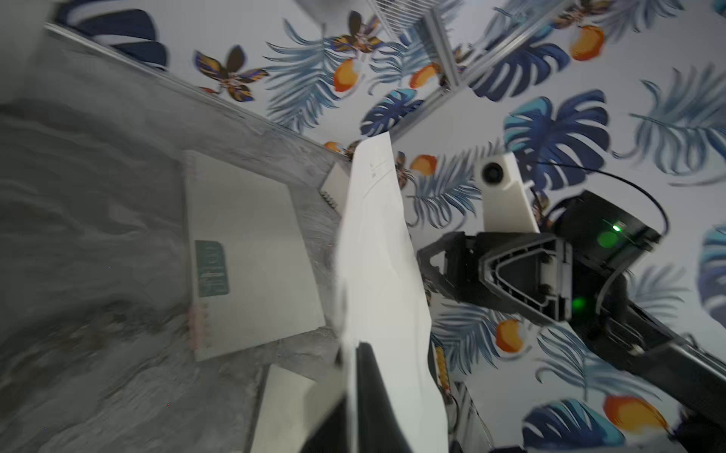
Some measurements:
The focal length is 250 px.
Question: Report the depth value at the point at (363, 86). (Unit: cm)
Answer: approximately 65.7 cm

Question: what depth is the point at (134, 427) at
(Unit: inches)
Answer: approximately 7.9 in

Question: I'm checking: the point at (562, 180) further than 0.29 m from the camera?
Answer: yes

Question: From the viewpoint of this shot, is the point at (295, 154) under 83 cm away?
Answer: yes

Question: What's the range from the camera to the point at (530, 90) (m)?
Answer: approximately 0.687 m

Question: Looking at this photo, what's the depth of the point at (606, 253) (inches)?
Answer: approximately 8.2 in

